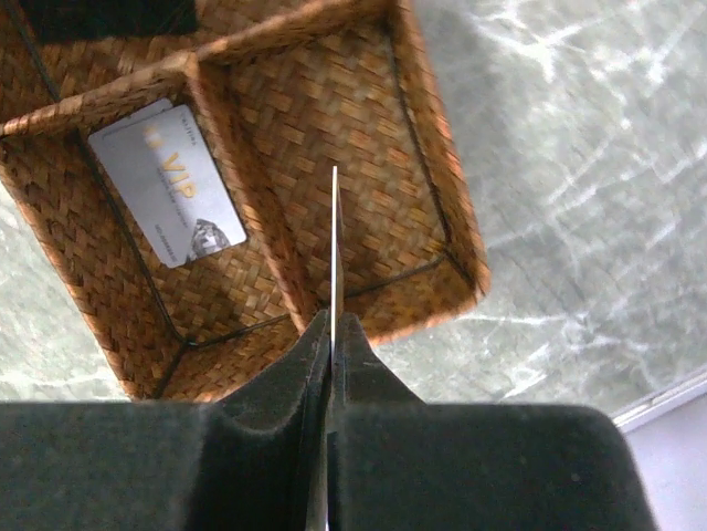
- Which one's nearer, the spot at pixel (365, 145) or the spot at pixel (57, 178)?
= spot at pixel (57, 178)
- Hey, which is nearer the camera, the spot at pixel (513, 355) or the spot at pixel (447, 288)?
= spot at pixel (447, 288)
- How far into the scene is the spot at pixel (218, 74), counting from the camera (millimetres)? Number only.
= 239
